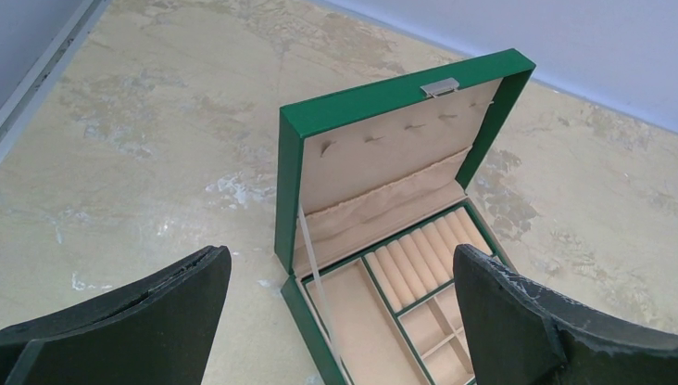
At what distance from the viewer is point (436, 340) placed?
386 mm

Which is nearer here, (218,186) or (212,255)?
(212,255)

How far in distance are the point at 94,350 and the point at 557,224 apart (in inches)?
23.38

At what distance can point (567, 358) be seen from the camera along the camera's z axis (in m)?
0.067

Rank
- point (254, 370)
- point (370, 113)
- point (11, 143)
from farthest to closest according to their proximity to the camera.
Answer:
point (11, 143) > point (254, 370) > point (370, 113)

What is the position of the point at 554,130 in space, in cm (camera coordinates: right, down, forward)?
(35.9, -10.3, 63.9)

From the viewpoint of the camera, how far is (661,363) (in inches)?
1.80

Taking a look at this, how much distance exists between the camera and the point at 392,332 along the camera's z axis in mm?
374

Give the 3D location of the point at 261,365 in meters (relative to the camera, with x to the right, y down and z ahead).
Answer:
(-0.072, 0.161, 0.377)

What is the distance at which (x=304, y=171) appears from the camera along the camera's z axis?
28.8cm

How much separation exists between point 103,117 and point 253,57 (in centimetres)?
19.7

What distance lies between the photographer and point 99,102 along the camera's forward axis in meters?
0.450

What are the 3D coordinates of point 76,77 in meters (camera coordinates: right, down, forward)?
(-0.293, -0.129, 0.455)

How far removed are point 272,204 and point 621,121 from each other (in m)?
0.665

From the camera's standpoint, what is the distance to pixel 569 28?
619mm

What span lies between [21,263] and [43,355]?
15.07 inches

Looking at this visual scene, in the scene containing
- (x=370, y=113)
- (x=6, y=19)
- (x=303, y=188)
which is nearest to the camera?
(x=370, y=113)

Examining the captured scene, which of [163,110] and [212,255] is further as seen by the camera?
[163,110]

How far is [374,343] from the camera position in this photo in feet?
1.211

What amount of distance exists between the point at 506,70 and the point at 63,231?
42.1cm

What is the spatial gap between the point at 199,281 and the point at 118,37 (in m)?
0.486

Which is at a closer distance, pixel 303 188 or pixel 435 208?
pixel 303 188

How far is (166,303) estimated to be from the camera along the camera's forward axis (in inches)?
3.99
